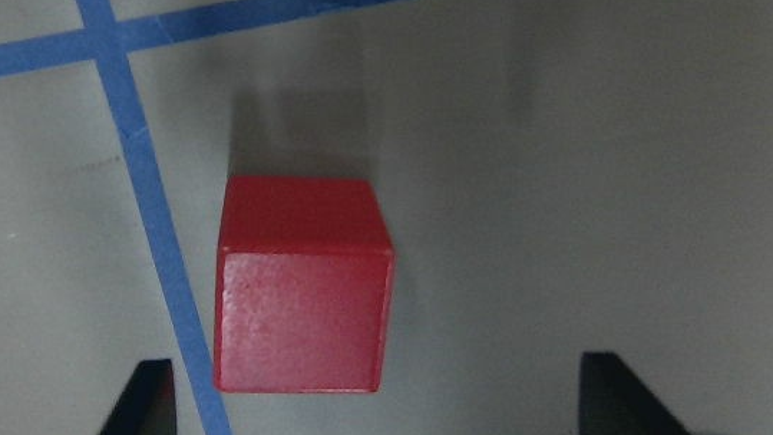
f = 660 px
Q1. sideways and vertical correction to aim the gripper at the red block @ (304,287)?
A1. 0.017 meters to the left, 0.010 meters up

Q2. gripper pushed 0.041 meters where it points... still short of the red block @ (304,287)?
A2. No

